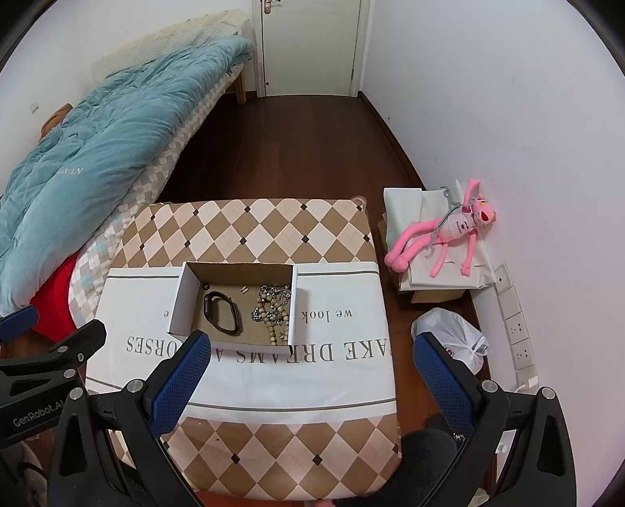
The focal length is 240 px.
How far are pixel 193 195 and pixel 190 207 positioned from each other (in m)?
0.778

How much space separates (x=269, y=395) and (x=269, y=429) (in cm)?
5.4

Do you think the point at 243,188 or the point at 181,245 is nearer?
the point at 181,245

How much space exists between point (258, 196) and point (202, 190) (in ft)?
1.080

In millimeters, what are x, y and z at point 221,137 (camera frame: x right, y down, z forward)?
(-636, -822, 1494)

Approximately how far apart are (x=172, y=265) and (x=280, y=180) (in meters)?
0.922

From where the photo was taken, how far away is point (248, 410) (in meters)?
0.298

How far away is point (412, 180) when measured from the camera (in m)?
1.254

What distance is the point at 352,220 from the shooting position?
50.3 cm

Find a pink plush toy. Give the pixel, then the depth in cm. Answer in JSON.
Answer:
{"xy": [444, 236], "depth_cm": 77.3}

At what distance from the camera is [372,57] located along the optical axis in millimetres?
1486

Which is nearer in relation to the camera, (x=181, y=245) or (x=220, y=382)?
(x=220, y=382)

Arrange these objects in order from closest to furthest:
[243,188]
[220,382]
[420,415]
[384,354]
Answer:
[220,382] < [384,354] < [420,415] < [243,188]

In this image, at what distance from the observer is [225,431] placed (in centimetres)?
27.4

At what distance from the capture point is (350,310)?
1.298 feet

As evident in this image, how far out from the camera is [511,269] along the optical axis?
0.588m

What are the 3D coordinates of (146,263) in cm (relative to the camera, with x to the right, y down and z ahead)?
(-34.4, 1.8, 42.4)

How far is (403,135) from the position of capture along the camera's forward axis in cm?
130.1
